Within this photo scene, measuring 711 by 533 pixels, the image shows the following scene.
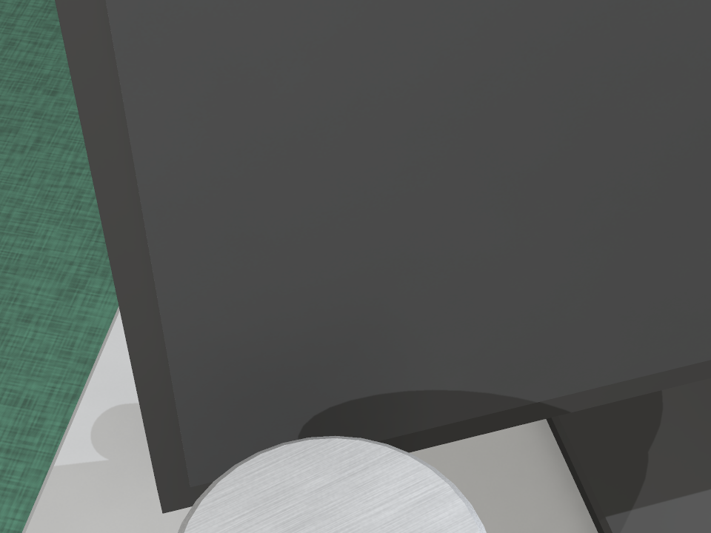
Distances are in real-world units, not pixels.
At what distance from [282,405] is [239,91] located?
114 mm

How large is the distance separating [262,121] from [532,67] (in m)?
0.06

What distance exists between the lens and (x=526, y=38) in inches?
11.53

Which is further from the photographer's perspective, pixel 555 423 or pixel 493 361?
pixel 555 423

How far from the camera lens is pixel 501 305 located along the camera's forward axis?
14.28 inches

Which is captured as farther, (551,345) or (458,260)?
(551,345)

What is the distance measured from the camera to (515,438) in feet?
1.67

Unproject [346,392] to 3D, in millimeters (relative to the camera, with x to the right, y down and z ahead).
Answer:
(-2, 34, 373)

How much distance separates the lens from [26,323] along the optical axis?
5.714ft

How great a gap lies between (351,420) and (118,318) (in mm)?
190

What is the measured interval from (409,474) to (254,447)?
0.07 meters

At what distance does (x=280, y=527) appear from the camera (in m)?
0.31

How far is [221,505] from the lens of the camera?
1.041ft

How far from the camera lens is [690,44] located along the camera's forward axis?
30.9cm

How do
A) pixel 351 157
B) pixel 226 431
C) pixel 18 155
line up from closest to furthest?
1. pixel 351 157
2. pixel 226 431
3. pixel 18 155

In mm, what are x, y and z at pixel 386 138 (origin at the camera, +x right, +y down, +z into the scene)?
(7, -28, 304)

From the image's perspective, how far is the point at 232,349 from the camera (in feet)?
1.13

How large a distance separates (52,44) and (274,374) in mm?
1830

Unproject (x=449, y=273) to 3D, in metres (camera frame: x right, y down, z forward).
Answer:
(0.024, 0.002, 0.346)

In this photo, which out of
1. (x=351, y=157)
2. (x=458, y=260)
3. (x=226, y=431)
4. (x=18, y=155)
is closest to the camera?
(x=351, y=157)

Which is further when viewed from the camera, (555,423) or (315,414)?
(555,423)

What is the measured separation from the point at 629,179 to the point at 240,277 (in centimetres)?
9.9

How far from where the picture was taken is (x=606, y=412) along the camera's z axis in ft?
1.66
